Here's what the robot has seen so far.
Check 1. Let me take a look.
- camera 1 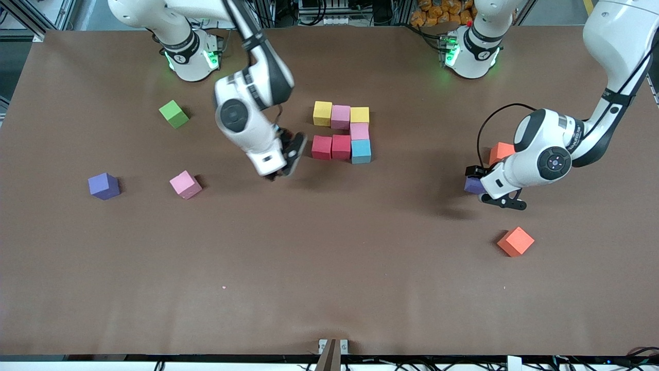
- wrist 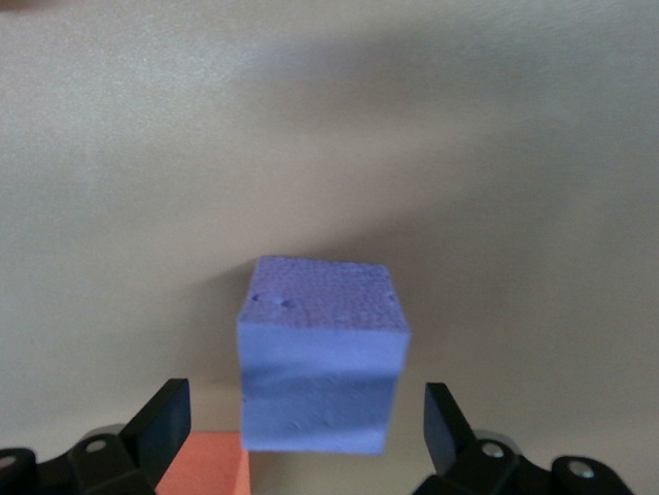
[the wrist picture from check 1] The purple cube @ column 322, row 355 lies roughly 32 millimetres from the fingertips.
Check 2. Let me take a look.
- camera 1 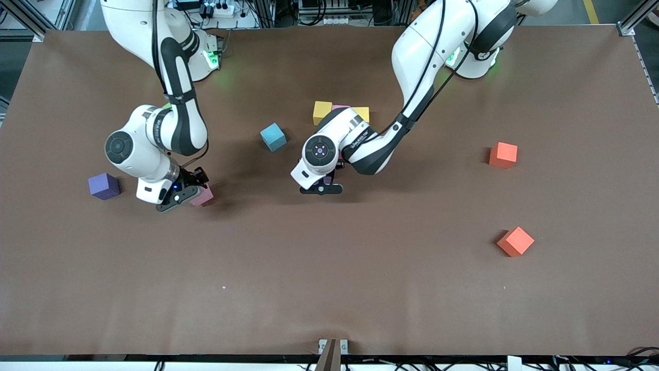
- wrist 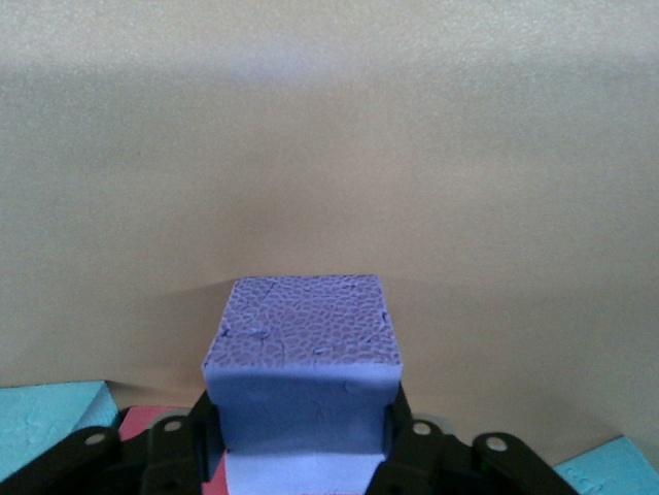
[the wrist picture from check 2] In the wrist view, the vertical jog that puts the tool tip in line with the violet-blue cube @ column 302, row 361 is 32 millimetres up.
